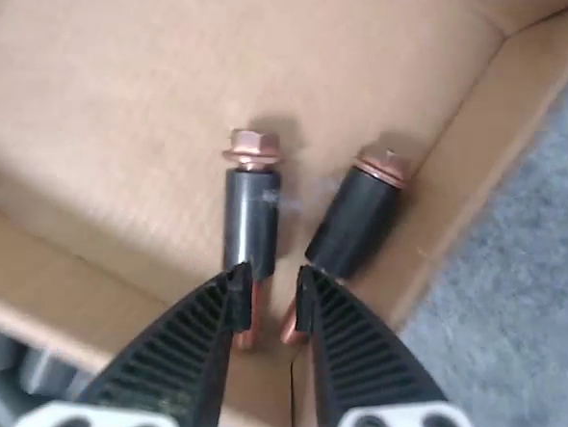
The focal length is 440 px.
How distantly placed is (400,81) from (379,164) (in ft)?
0.113

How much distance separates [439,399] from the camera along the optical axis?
82mm

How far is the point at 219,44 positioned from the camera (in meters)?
0.160

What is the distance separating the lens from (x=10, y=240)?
0.512ft

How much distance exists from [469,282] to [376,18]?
0.108m

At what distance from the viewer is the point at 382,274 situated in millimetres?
149

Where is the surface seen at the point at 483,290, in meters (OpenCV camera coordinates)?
(0.080, 0.031, 0.176)

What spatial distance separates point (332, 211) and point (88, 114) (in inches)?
3.86

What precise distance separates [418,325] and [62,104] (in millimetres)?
162

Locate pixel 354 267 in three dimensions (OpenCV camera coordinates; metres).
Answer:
(0.026, 0.020, 0.162)

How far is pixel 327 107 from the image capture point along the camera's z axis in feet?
0.539

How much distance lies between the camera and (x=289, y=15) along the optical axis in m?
0.159

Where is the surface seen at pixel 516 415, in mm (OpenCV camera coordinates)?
(98, 86, 186)

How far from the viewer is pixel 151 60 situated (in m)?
0.160

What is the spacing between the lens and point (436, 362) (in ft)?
0.596

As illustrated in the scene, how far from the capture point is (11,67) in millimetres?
159

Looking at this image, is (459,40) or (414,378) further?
(459,40)

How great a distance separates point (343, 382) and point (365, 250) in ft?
0.254

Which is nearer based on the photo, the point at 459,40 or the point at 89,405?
the point at 89,405

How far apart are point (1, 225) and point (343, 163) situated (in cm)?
13.0
